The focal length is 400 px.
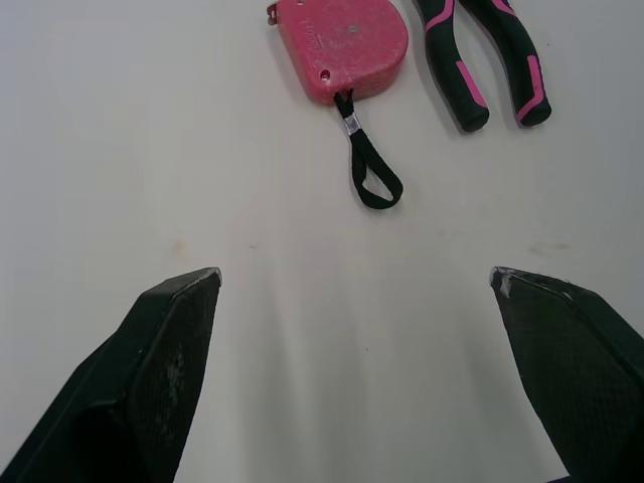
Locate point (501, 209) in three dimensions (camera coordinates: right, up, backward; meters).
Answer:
(0.080, 0.015, -0.180)

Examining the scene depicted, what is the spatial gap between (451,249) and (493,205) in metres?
0.03

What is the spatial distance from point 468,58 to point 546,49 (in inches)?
1.75

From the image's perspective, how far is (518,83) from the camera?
19.2cm

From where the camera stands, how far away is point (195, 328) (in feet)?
0.27

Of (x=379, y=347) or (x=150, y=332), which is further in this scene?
(x=379, y=347)

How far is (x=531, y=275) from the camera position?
90mm

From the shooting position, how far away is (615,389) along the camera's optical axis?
6.1cm

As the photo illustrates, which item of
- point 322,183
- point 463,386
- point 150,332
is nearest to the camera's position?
point 150,332

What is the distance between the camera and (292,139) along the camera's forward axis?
0.19 meters

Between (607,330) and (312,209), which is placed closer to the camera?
(607,330)

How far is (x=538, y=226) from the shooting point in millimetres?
178

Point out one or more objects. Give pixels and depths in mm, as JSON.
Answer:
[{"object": "tape measure", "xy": [342, 45], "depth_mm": 185}]

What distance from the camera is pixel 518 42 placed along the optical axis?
193mm

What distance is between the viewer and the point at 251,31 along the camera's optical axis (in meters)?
0.20

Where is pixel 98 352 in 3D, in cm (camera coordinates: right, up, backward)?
(-3.7, -1.8, -6.4)

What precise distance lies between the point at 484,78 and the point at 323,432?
181mm

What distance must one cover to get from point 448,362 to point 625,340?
0.10 metres
